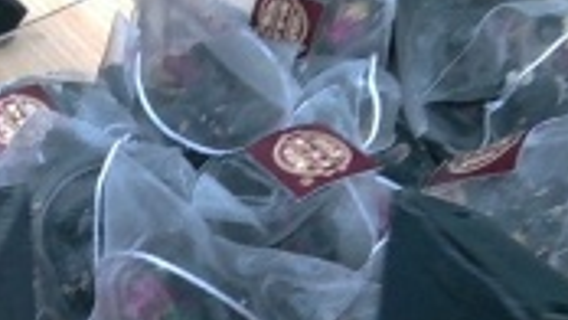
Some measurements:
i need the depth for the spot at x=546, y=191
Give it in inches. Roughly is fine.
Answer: 6 inches
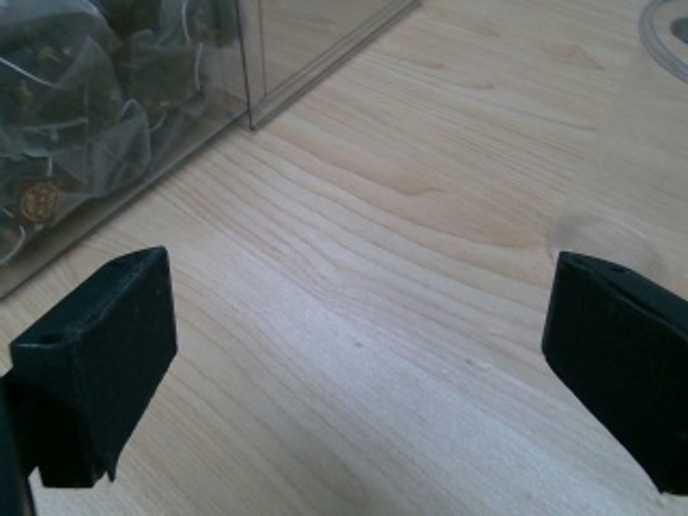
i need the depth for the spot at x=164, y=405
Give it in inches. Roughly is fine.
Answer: 6 inches
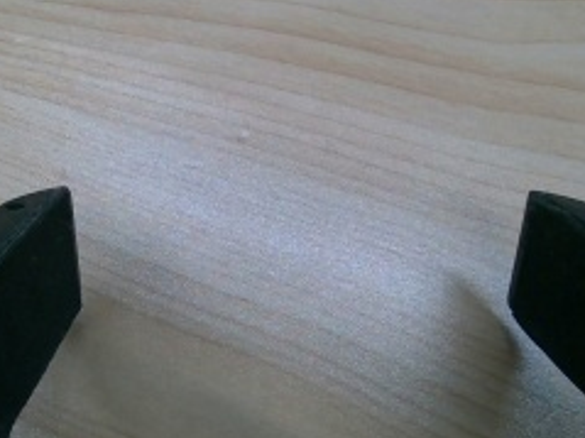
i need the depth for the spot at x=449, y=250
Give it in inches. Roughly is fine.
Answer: 5 inches
